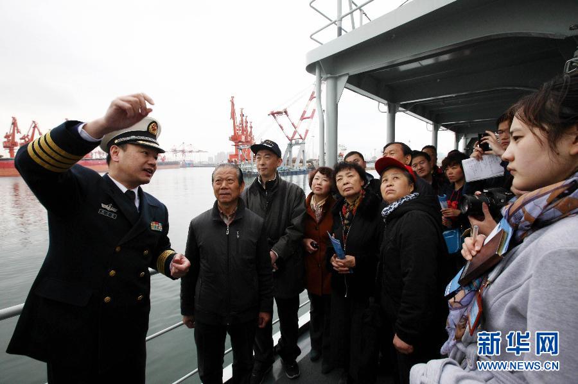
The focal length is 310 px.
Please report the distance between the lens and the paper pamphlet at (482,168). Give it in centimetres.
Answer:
145.8
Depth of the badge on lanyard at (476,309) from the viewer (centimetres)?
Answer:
63.3
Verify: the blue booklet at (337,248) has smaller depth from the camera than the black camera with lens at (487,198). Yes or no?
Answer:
no
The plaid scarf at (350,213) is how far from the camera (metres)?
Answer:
1.442
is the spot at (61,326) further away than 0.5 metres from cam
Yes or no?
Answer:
yes
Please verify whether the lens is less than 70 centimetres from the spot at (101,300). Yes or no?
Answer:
no
